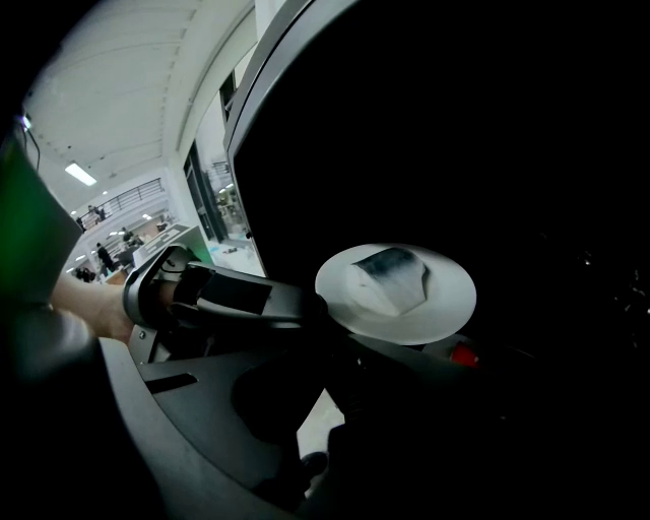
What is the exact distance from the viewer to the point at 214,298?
2.81 inches

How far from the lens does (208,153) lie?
1.411 m

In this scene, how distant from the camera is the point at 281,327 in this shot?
77mm

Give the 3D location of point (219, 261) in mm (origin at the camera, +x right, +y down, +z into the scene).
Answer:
(-1414, 54, 1637)

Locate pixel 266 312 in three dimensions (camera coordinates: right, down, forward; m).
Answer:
(-0.036, 0.029, 0.075)

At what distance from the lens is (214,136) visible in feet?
3.923

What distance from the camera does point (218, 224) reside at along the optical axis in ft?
7.340

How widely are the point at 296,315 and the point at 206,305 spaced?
0.052 meters

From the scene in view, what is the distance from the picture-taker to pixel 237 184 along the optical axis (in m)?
0.123

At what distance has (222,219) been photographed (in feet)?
6.850

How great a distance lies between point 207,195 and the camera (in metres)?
1.968

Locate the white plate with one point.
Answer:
(396, 295)
